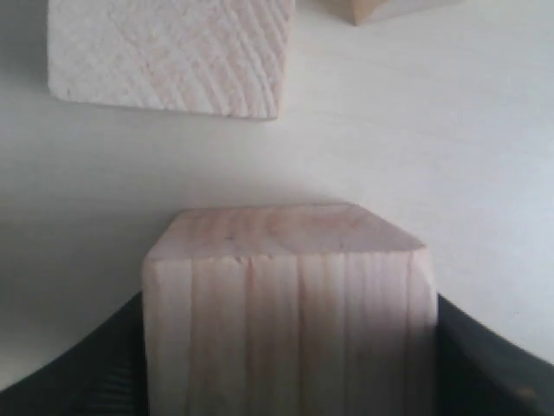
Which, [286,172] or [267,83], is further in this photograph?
[286,172]

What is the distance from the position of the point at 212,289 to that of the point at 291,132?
6.7 centimetres

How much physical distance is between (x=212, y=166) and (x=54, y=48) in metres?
0.064

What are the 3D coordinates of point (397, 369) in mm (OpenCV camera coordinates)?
(28, 40, 97)

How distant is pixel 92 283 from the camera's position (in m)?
0.143

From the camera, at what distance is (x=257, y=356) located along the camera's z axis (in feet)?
0.312

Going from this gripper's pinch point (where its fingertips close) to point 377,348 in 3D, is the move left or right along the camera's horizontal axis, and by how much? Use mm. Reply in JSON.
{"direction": "right", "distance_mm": 21}

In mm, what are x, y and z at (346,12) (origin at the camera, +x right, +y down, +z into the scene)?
(23, -58, 139)

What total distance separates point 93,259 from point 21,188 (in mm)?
32

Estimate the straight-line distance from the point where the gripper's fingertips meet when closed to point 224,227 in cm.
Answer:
2.8

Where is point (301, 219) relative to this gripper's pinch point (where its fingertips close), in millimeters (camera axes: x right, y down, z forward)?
(6, -25, 9)

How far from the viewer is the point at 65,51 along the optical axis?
8.5 centimetres

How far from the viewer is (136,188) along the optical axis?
0.140 metres

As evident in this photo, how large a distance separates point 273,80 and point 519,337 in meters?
0.071

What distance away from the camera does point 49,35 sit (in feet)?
0.278

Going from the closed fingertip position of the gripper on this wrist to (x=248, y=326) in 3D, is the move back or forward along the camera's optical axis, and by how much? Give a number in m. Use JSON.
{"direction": "back", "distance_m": 0.026}

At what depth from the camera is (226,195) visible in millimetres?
143

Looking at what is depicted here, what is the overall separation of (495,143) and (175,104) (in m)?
0.115

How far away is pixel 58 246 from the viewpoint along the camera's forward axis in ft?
0.460

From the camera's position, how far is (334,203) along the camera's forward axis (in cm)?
14.7

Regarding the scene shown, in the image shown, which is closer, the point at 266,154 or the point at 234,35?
the point at 234,35

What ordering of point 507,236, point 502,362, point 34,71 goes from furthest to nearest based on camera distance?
1. point 507,236
2. point 34,71
3. point 502,362

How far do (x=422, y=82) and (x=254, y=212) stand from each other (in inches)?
2.82

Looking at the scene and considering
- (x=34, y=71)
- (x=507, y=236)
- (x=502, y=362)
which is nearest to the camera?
(x=502, y=362)

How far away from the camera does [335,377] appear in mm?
96

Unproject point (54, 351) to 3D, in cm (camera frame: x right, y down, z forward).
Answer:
(-4.3, 3.1, 8.4)

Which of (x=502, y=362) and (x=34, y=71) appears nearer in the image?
(x=502, y=362)
